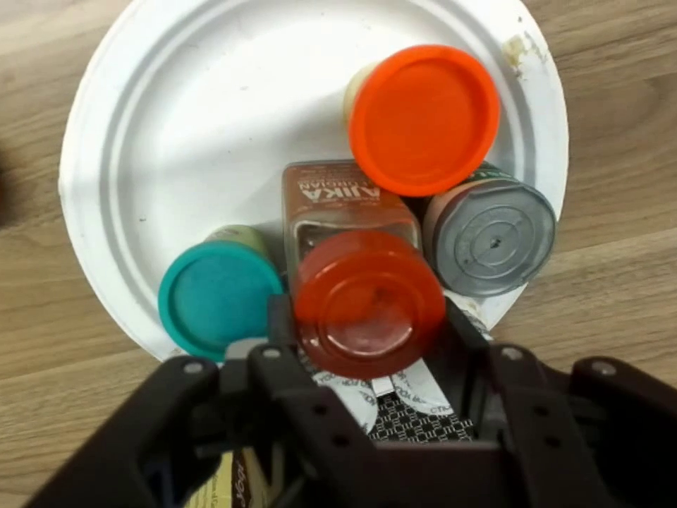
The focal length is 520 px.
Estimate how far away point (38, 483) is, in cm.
31.8
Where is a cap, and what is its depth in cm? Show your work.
Position in the image: (425, 111)
Endpoints: (369, 76), (479, 163)
Apparent size = √((479 - 369)² + (163 - 76)²) = 140 px
Real size ≈ 5.1 cm
Depth = focal length · real size / apparent size = 520 · 5.1 / 140 = 18.9 cm
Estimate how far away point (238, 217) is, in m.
0.25
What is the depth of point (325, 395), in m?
0.10
